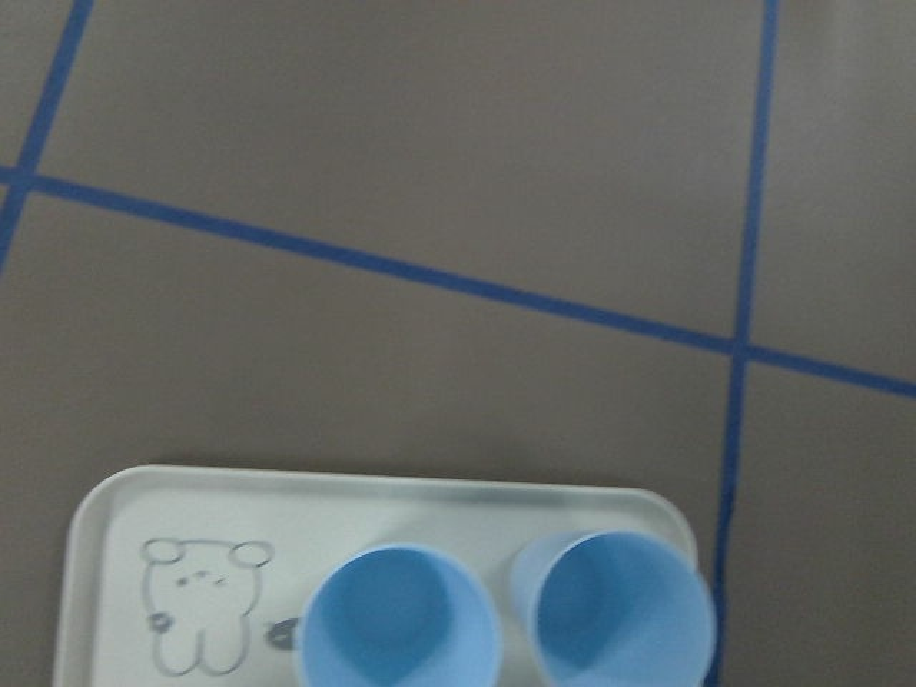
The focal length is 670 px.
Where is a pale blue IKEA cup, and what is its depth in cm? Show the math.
Pixel: (402, 619)
Opposite edges: (304, 615), (495, 615)
Size in the image = 495 - 304 = 191 px
Physical size ≈ 8.7 cm
Depth = focal length · physical size / size in the image = 670 · 8.7 / 191 = 30.5 cm
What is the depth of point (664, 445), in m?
0.359
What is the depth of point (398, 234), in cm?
34.3
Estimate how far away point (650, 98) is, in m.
0.376
